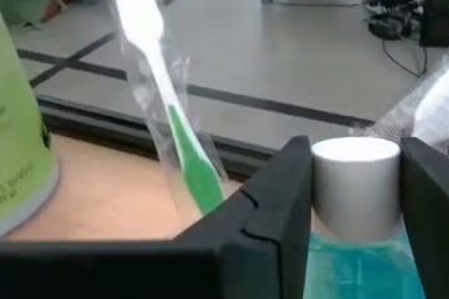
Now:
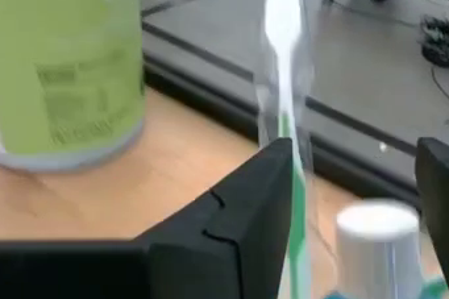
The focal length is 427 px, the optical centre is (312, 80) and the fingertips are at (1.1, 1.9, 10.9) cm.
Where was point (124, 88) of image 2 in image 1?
[20, 145]
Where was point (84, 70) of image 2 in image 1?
out of view
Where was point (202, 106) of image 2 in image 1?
[122, 141]
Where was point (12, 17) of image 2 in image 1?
out of view
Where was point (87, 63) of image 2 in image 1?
out of view
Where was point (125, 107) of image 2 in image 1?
[30, 163]
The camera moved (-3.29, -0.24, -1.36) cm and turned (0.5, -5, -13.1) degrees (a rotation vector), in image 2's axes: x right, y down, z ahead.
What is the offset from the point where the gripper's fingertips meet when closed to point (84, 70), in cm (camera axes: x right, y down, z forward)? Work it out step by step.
Match in image 1: out of view, so can't triangulate
Estimated depth ≈ 24.0 cm
Right of the camera = (x − centre x) × depth / focal length = (84 − 312) × 24.0 / 427 = -12.8 cm
Down from the camera = (y − centre y) × depth / focal length = (70 − 80) × 24.0 / 427 = -0.6 cm
Offset = (right, down, depth) − fingertips = (-12.8, -0.6, 24.0) − (1.1, 1.9, 10.9) = (-13.9, -2.5, 13.1) cm
Between the fingers? no
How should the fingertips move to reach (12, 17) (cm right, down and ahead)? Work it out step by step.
Match in image 1: out of view, so can't triangulate
Estimated depth ≈ 21.2 cm
Right of the camera ≈ -15.1 cm
Down from the camera ≈ -3.2 cm
Offset = (right, down, depth) − fingertips = (-15.1, -3.2, 21.2) − (1.1, 1.9, 10.9) = (-16.2, -5.1, 10.3) cm
Between the fingers? no
